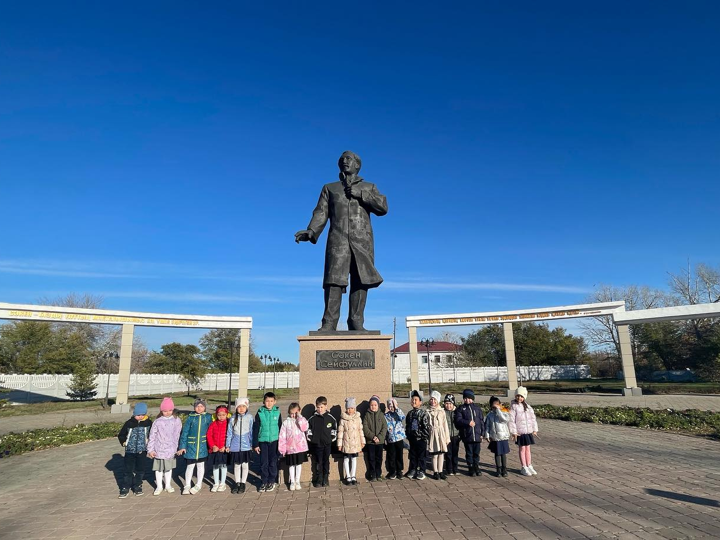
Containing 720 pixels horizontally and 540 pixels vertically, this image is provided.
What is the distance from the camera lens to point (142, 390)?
3380cm

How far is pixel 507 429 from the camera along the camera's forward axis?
659cm

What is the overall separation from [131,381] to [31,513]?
103 ft

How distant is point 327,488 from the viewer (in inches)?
243

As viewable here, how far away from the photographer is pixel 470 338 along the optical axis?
52796 millimetres

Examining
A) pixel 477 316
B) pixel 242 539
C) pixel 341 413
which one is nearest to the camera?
pixel 242 539

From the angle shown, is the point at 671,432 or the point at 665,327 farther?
the point at 665,327

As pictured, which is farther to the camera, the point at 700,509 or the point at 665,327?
the point at 665,327

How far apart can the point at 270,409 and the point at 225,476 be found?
117 centimetres

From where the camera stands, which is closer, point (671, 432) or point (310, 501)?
point (310, 501)

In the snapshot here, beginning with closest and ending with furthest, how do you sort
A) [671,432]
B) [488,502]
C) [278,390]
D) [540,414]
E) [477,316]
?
[488,502], [671,432], [540,414], [477,316], [278,390]

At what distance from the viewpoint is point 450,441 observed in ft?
21.9

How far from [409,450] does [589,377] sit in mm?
47335

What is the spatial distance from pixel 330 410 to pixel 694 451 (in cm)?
745

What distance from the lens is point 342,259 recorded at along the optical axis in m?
7.89

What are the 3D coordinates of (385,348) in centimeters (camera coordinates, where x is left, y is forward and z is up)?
(-46, 730, -137)

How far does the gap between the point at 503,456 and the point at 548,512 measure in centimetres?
184

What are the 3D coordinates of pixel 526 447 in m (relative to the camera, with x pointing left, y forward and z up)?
(-2.72, 6.72, -2.90)

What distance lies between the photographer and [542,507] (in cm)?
500

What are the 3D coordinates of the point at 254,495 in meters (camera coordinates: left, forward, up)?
(1.48, 6.00, -3.20)

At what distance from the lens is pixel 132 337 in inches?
838

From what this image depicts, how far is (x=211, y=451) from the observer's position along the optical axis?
253 inches

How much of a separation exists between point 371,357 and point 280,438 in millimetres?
2004
